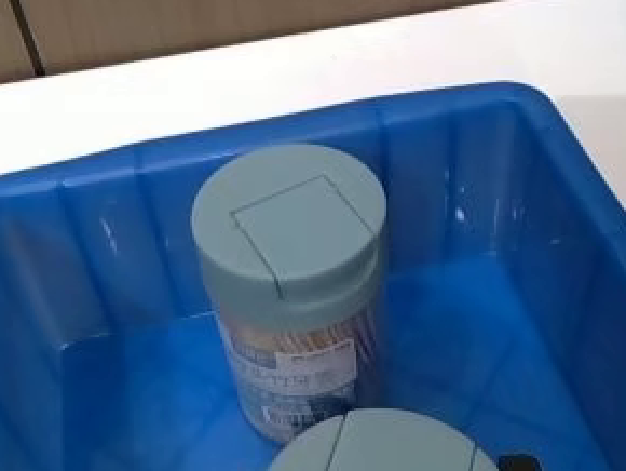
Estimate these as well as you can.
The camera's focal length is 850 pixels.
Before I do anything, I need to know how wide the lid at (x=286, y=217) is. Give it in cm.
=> 4.5cm
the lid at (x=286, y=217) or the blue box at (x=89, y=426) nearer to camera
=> The lid
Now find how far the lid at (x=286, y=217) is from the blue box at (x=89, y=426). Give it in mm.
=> 105mm
